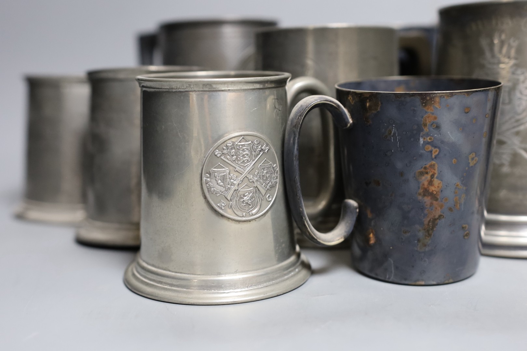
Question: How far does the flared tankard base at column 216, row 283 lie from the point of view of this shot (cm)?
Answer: ~55.0 cm.

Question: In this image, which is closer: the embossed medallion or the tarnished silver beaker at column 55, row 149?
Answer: The embossed medallion.

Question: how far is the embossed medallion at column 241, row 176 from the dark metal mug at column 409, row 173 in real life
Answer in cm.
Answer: ~9.0 cm.

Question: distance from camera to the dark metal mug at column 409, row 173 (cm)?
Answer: ~55.4 cm.

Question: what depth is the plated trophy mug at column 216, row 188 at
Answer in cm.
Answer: ~54.4 cm.

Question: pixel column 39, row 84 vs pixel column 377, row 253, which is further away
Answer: Pixel column 39, row 84.

